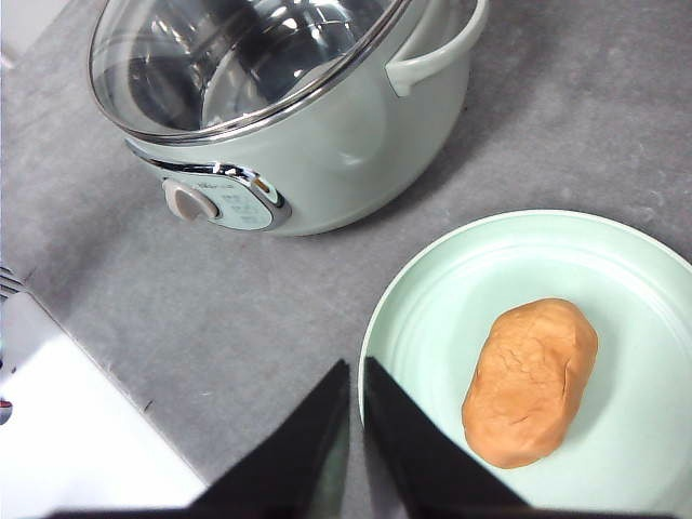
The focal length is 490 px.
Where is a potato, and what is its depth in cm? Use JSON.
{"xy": [520, 408], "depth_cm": 23.0}
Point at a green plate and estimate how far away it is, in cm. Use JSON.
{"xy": [623, 458], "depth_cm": 25.3}
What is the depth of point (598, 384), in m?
0.271
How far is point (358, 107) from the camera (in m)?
0.267
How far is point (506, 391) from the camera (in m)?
0.235
